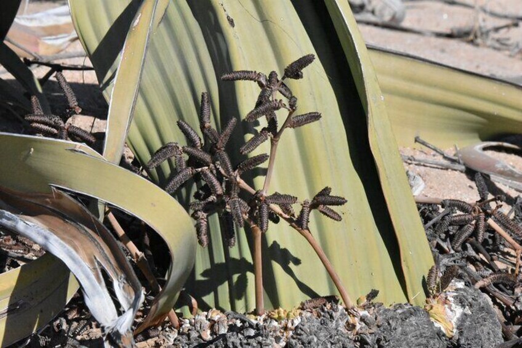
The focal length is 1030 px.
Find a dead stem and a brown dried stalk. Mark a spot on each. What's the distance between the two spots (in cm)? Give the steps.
Dead stem: pixel (313, 246), depth ≈ 74.9 cm
Brown dried stalk: pixel (140, 262), depth ≈ 79.6 cm
Gap across the image ≈ 13.2 cm
Depth gap = 79.6 − 74.9 = 4.7 cm
Distance = √(gap across the image² + depth gap²) = √(13.2² + 4.7²) = 14.0 cm
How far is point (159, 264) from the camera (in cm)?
89.5
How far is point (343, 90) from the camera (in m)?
0.81
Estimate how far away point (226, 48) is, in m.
0.79
